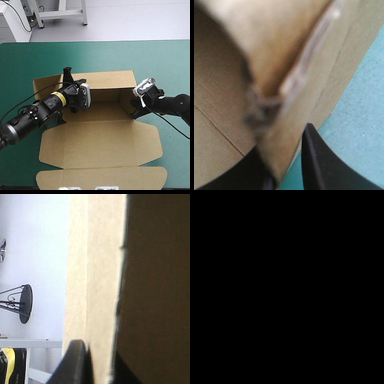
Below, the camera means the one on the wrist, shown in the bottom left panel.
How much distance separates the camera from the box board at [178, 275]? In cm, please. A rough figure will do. About 17 cm from the camera.
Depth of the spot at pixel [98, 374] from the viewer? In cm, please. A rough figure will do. 8 cm from the camera.
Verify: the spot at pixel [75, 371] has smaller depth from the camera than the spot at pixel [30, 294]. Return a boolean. true
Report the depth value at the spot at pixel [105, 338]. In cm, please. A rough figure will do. Roughly 8 cm.
